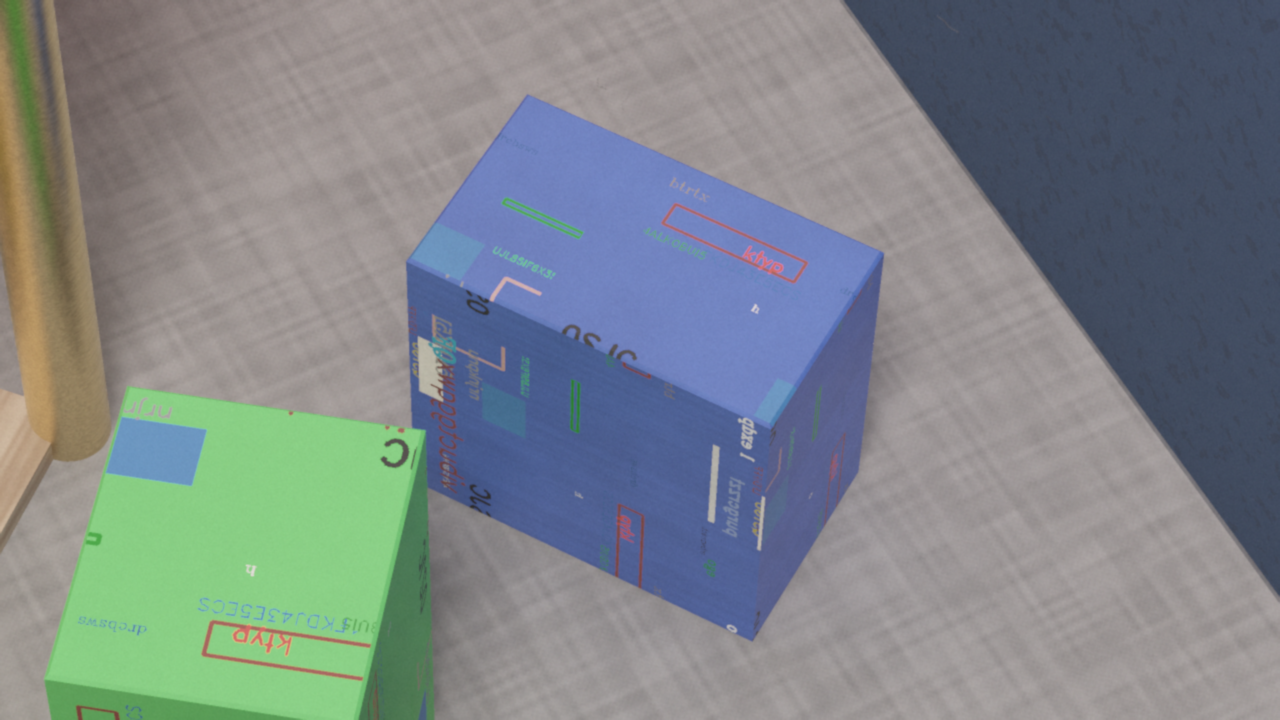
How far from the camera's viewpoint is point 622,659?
993 millimetres

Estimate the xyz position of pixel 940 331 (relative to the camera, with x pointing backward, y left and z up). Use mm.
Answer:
(-1049, -74, 7)

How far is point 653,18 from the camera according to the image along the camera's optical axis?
110.5cm

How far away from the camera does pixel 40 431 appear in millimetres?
1014

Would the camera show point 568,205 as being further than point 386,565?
Yes

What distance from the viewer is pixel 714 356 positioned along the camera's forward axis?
93.3cm

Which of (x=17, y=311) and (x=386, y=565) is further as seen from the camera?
(x=17, y=311)

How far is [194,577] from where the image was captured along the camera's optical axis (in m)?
0.860

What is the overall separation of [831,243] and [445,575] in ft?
0.422

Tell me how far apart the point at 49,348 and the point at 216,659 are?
15.7cm

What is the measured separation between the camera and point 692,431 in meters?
0.940

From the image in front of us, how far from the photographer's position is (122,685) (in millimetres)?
845

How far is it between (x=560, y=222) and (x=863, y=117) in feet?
0.514

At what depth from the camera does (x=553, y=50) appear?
3.601 feet

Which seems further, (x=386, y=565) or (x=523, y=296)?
(x=523, y=296)

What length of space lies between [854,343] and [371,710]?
16.2 centimetres

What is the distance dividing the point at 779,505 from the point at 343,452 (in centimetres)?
12.6

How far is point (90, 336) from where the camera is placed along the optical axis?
0.988 m

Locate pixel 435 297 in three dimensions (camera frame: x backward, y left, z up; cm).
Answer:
(-95.2, 4.6, 1.4)

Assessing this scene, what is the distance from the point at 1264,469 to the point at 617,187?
0.354 metres

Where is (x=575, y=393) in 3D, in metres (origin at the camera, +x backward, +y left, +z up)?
(-0.953, 0.014, -0.007)
